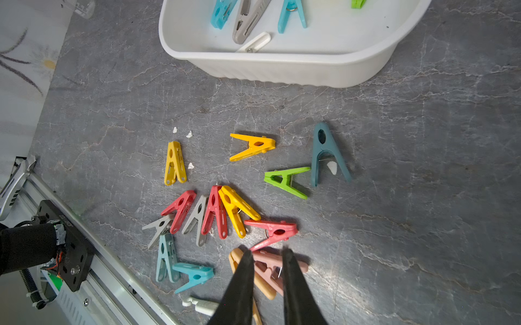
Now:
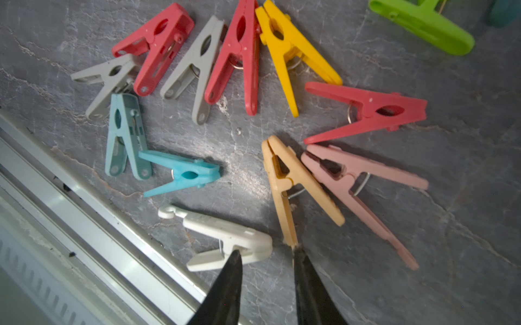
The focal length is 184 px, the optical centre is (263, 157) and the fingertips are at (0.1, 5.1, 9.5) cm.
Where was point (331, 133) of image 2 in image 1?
[260, 244]
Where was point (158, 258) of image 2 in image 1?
out of view
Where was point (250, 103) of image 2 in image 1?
[221, 233]
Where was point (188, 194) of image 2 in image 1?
[199, 288]
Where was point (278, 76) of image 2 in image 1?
[230, 219]
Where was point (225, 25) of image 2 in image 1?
[207, 198]
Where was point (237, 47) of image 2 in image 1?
[212, 208]
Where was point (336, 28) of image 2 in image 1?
[255, 190]
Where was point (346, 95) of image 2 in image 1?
[260, 226]
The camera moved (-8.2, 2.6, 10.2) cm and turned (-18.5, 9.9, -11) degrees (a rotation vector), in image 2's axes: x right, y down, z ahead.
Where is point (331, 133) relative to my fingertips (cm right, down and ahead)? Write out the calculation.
Match in image 1: (260, 244)
Lens distortion: small
With the camera's turn undone = (260, 244) rotated by (18.5, -9.9, 11) degrees = (219, 175)
Shift in x = 219 − 331 = -112 px
Pixels from centre = 219 − 263 = -44 px
Depth = (focal length × move right − pixels from centre × move ahead) ÷ shift = (184 × (-8.2) − (-44) × 10.2) ÷ (-112) = (-1508.8 − (-448.8)) ÷ (-112) = -1060 ÷ (-112) = 9.5 cm
Right of the camera = (x − centre x) × depth ÷ focal length = (331 − 263) × 9.5 ÷ 184 = 3.5 cm
Down from the camera = (y − centre y) × depth ÷ focal length = (133 − 157) × 9.5 ÷ 184 = -1.2 cm
From the fingertips = (right, down, depth) − fingertips = (3.5, -1.2, 9.5) − (0.1, 5.1, 9.5) = (3.4, -6.3, 0.0) cm
Between the fingers? no
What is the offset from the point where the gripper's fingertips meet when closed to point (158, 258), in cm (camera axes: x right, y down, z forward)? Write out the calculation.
Match in image 1: out of view, so can't triangulate
Depth ≈ 13.8 cm
Right of the camera ≈ -7.9 cm
Down from the camera ≈ 7.1 cm
From the fingertips = (right, down, depth) − fingertips = (-7.9, 7.1, 13.8) − (0.1, 5.1, 9.5) = (-8.0, 2.0, 4.3) cm
Between the fingers? no
